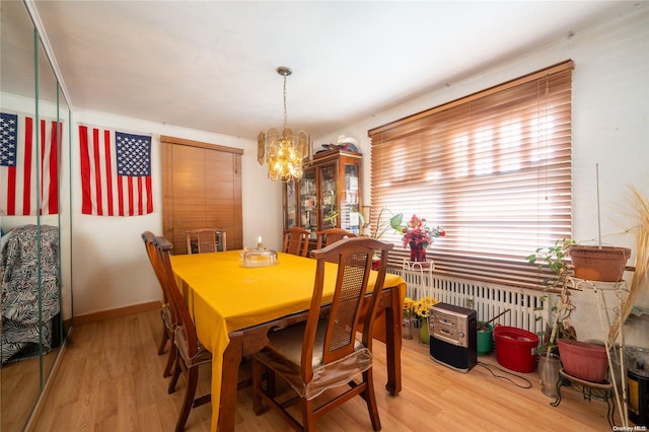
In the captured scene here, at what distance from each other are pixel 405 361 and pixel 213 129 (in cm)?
378

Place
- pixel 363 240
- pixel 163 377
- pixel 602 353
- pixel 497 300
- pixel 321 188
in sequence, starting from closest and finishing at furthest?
pixel 363 240, pixel 602 353, pixel 163 377, pixel 497 300, pixel 321 188

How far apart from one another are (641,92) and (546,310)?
162cm

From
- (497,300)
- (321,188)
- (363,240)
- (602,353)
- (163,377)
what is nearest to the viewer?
(363,240)

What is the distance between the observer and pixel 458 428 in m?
1.49

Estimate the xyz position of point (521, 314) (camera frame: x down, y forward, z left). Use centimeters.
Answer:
(82, 219, -164)

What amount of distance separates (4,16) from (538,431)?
3.52 meters

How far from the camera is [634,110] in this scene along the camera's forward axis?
1.73m

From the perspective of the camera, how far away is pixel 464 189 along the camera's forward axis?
2535mm

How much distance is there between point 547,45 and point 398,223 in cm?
189

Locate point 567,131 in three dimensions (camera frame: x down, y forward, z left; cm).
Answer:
(-63, 197, -182)

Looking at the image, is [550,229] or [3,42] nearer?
[3,42]

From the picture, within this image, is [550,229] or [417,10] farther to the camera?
[550,229]

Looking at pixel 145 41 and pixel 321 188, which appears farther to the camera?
pixel 321 188

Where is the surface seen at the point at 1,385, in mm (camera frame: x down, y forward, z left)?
(773, 1197, 1469)

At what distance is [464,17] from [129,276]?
4.35 metres

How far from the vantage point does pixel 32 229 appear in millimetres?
1711

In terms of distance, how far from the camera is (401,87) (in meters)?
2.70

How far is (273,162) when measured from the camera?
2.37 metres

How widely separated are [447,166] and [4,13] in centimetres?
317

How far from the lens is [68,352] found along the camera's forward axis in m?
2.38

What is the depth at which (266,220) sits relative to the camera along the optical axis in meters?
4.58

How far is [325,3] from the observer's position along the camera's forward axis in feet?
5.27
